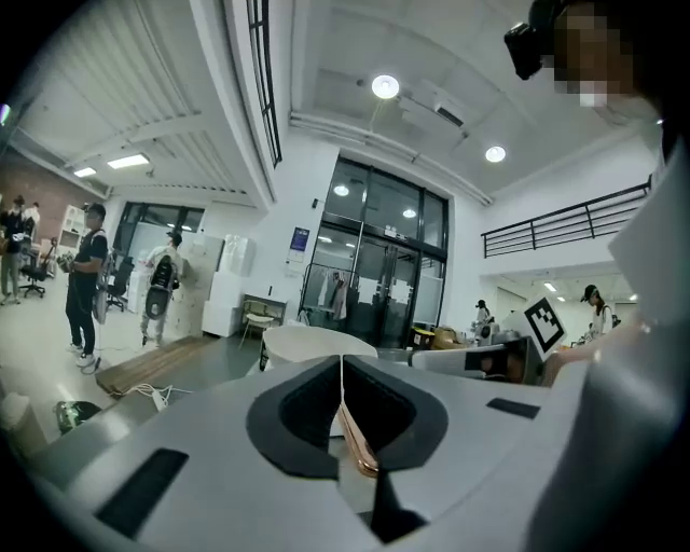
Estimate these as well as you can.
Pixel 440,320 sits 343.8 cm from the camera.
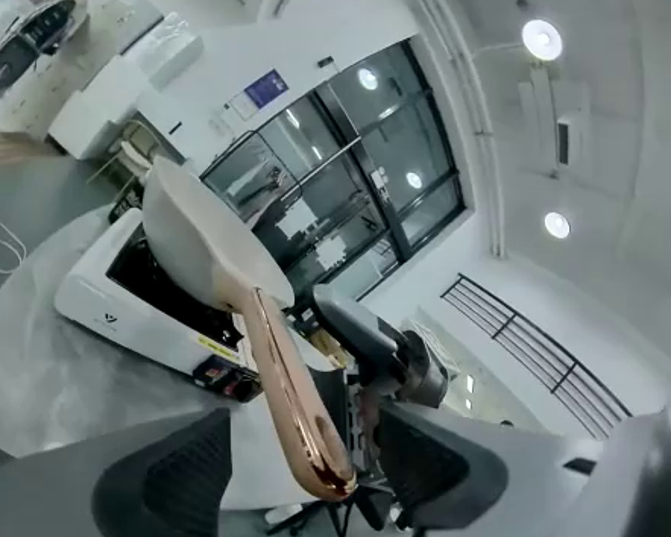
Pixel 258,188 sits 252.2 cm from the camera.
